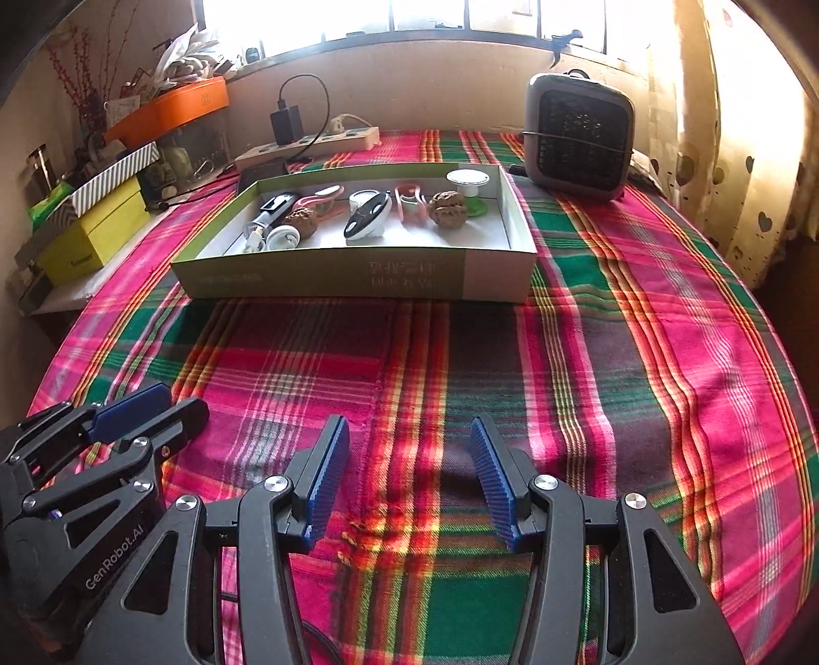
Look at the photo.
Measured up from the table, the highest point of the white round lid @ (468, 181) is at 3.4 cm.
